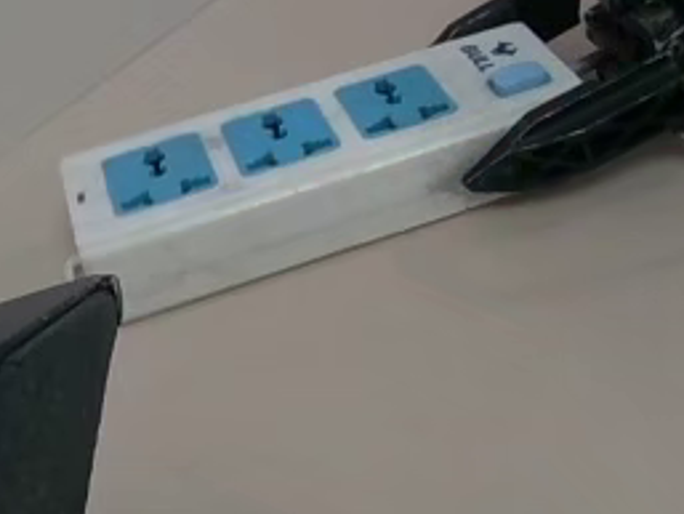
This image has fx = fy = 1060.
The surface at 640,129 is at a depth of 34.4 centimeters.
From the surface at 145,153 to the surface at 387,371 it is 11.7 centimeters.
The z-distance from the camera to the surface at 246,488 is 28.7 centimeters.
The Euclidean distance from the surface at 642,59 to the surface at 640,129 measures 2.3 centimeters.
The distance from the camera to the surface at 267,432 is 30.1 centimeters.
